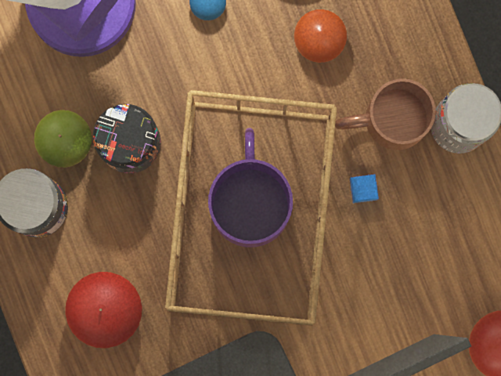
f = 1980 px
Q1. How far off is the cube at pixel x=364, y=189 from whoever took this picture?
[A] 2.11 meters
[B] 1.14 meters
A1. A

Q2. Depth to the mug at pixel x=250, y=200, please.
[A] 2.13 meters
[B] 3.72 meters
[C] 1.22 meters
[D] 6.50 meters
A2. A

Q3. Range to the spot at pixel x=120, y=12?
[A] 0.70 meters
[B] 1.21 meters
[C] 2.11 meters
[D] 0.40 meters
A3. C

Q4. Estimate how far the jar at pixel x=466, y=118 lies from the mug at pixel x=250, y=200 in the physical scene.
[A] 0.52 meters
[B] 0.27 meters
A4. B

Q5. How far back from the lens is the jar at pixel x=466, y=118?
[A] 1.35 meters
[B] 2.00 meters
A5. B

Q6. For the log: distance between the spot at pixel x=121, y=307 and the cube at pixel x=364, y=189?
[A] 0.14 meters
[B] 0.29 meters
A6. B

